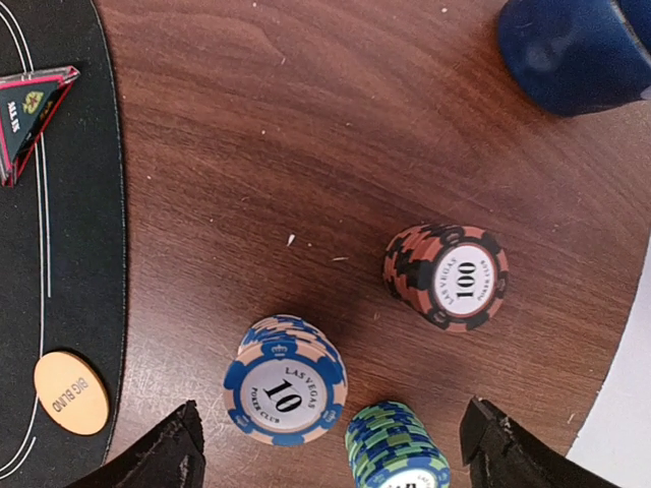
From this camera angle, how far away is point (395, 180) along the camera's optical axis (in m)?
0.156

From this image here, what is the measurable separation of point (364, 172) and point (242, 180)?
0.179 ft

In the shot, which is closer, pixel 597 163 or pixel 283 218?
pixel 283 218

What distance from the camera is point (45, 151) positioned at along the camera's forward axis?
0.422 ft

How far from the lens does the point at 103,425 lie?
0.441 feet

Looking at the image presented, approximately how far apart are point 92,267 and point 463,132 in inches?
7.59

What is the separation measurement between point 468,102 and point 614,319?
0.185m

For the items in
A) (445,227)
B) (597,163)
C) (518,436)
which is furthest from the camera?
(597,163)

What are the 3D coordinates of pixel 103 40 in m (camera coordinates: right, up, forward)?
(-0.117, 0.103, 0.130)

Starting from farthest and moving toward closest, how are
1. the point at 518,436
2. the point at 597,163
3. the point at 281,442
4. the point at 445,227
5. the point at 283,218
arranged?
the point at 597,163
the point at 283,218
the point at 445,227
the point at 281,442
the point at 518,436

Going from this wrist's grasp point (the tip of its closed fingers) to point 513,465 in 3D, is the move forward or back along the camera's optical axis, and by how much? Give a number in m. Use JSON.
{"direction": "back", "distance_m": 0.031}

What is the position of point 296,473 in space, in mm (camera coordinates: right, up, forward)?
(-18, -125, 157)

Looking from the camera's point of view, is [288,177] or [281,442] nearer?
[281,442]

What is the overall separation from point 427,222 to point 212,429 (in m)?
0.148

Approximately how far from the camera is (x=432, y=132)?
15.7cm

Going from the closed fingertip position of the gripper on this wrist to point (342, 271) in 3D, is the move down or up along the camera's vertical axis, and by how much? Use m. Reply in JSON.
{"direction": "up", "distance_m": 0.041}

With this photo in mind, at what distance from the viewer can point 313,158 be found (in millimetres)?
150

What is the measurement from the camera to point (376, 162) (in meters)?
0.154

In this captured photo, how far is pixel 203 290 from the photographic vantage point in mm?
146

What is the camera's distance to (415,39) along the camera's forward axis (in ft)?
0.506

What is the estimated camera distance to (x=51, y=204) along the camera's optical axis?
0.131 m

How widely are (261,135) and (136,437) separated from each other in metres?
0.168

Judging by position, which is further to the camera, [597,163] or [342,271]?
[597,163]

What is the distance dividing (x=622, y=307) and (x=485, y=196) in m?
0.151

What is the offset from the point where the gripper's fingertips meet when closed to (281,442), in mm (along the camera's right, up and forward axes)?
(-18, -14, 10)

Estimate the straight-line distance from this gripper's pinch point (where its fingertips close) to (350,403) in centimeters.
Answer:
7.1

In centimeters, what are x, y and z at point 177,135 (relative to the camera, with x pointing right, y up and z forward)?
(-6.9, 4.8, 14.1)
